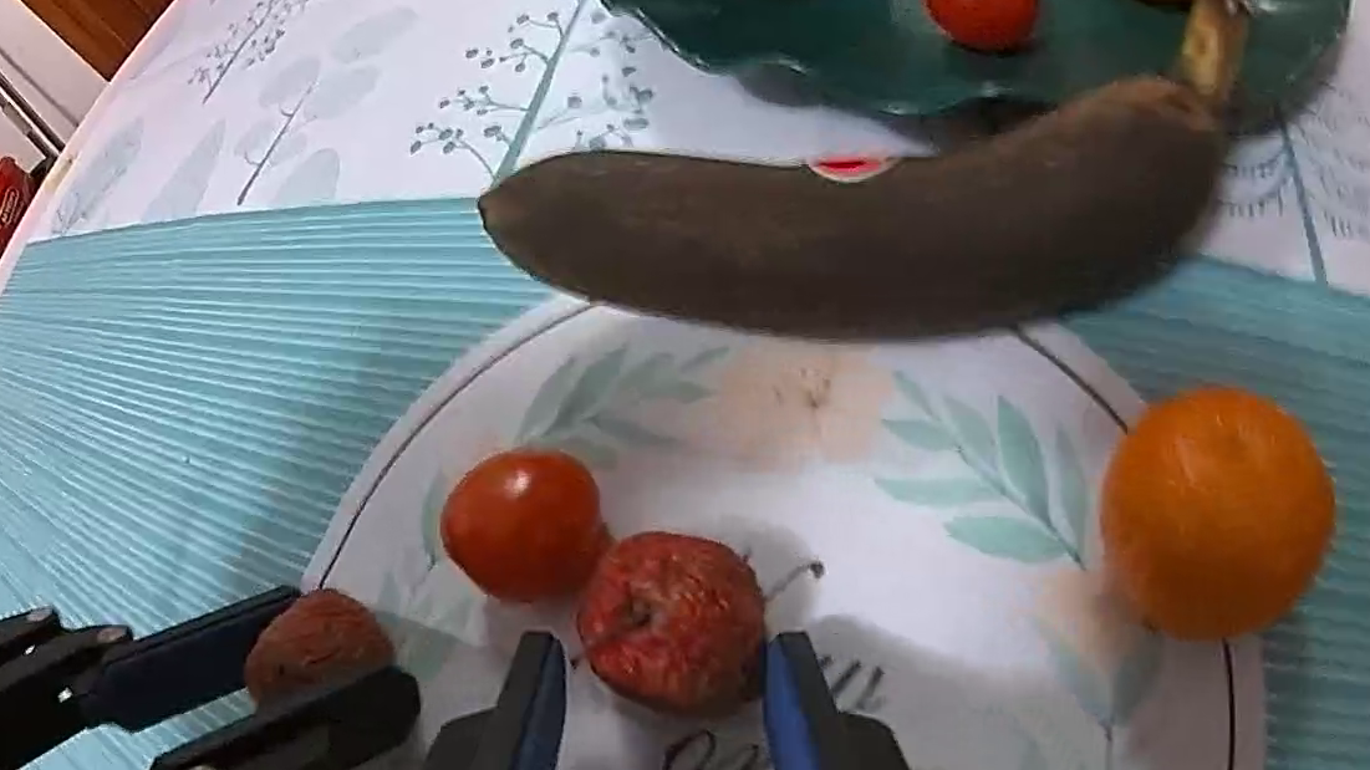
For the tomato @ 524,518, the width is 1.2 inches.
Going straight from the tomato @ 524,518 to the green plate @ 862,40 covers 5.6 inches.
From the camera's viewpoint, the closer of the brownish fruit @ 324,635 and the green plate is the brownish fruit.
